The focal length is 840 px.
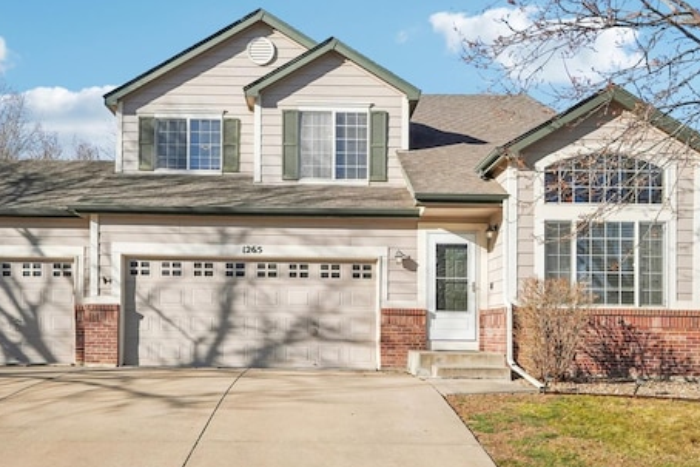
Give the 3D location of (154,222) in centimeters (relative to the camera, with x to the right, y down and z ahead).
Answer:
(-368, -20, 1573)

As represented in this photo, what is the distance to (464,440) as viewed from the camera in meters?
9.27

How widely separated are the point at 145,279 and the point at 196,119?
3749mm

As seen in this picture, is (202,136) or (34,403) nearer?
(34,403)

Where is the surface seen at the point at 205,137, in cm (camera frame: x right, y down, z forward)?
(-303, -201, 1756)

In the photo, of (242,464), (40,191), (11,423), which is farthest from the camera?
(40,191)

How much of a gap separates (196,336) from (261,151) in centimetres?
399

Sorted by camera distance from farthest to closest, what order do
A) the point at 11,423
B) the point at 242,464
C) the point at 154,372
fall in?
the point at 154,372, the point at 11,423, the point at 242,464

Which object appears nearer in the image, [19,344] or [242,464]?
[242,464]

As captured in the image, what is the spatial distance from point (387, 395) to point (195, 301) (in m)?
5.43

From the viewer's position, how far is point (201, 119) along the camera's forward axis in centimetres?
1755

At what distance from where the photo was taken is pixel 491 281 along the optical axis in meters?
15.6

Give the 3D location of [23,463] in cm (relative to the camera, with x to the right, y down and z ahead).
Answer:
(-321, 226, 816)

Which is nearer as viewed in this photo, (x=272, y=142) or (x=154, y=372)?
(x=154, y=372)

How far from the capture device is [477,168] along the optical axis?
51.1ft

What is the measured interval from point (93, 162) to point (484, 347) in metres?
10.00

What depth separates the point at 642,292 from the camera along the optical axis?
1431 centimetres

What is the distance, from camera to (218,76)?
1767 centimetres

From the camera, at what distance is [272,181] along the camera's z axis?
672 inches

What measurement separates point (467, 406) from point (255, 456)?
341cm

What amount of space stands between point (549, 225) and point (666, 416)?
497 centimetres

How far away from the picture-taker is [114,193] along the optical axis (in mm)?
16267

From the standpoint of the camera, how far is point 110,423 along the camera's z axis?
9.82 meters
